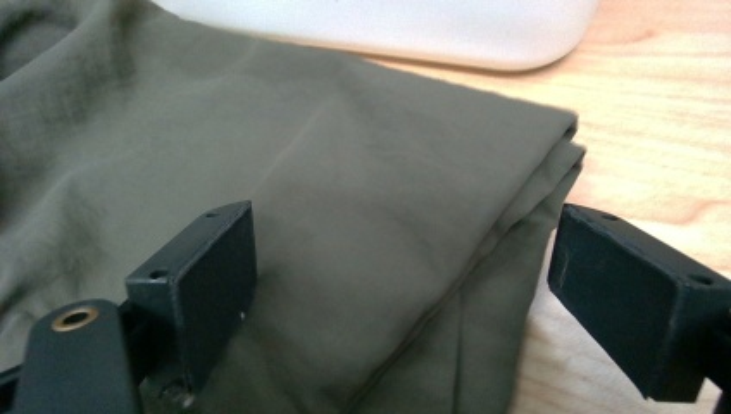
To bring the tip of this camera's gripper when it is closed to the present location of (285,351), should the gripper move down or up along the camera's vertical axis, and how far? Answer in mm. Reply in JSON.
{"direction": "down", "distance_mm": 25}

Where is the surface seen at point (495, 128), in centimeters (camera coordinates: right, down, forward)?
(3.5, -2.1, 10.2)

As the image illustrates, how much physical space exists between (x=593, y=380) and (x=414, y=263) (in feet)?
0.19

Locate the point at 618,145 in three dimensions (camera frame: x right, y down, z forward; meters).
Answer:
(0.094, -0.023, 0.138)

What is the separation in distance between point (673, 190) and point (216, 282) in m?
0.14

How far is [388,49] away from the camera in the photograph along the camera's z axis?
0.572 feet

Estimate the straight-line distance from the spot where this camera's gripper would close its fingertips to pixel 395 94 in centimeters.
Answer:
4.5

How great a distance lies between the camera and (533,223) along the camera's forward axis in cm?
9.6

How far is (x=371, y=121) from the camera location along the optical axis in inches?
4.71

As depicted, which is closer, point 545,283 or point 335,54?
point 545,283

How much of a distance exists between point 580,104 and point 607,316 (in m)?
0.11

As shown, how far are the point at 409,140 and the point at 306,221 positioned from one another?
0.124ft

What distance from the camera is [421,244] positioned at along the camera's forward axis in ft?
0.29

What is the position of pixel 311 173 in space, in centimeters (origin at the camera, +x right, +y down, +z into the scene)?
(-1.6, -1.0, 10.9)

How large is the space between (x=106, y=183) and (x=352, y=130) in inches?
3.39

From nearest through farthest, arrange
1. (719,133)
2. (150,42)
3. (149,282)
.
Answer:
(149,282) < (719,133) < (150,42)

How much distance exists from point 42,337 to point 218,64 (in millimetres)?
140

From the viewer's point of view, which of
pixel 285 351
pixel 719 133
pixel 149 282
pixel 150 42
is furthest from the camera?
pixel 150 42

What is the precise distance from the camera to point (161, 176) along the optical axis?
0.13 meters

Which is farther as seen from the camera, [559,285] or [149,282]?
[559,285]

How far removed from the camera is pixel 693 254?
112 mm

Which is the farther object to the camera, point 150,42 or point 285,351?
point 150,42

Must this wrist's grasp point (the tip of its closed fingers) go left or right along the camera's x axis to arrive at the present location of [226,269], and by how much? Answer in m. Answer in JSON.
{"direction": "left", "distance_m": 0.037}

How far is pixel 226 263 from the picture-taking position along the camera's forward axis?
77 millimetres

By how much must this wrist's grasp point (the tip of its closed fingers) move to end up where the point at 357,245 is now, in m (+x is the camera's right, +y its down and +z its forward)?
(-0.011, 0.003, -0.020)

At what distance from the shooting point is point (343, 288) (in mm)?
86

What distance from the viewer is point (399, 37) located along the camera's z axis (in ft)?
0.56
